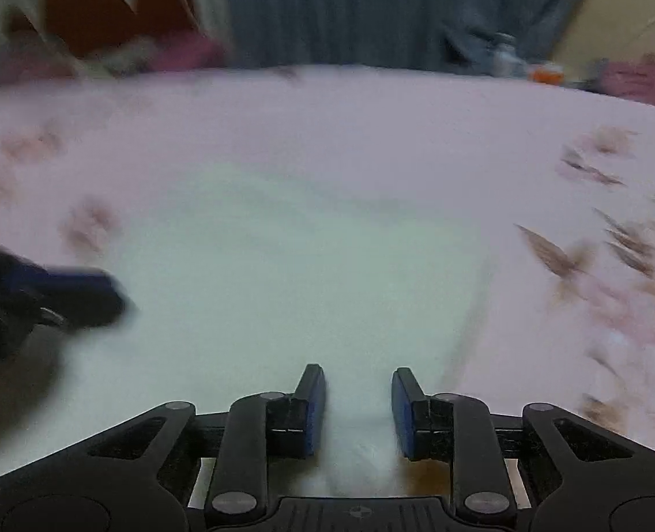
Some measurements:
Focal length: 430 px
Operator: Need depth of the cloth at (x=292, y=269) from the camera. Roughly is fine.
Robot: 9 in
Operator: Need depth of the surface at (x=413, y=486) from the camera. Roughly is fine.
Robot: 5 in
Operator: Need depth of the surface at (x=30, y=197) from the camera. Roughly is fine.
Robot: 13 in
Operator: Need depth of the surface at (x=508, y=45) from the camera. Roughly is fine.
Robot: 44 in
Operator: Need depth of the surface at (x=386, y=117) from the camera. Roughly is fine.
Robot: 14 in
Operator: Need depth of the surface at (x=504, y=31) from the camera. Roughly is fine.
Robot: 45 in
